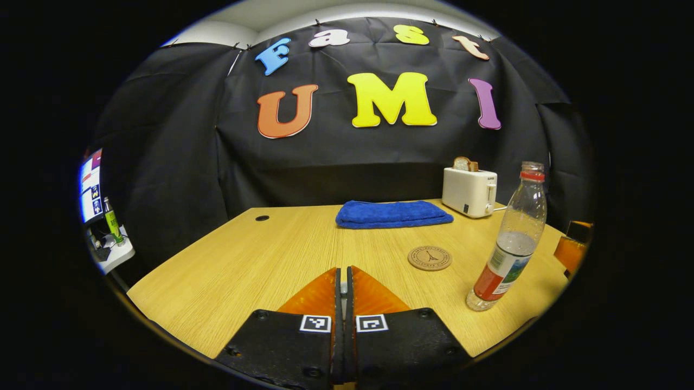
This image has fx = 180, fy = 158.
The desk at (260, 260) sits 301 mm from the camera.
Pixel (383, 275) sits 254 mm from the camera.
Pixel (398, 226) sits 435 mm from the camera.
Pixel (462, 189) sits 449 mm from the camera.
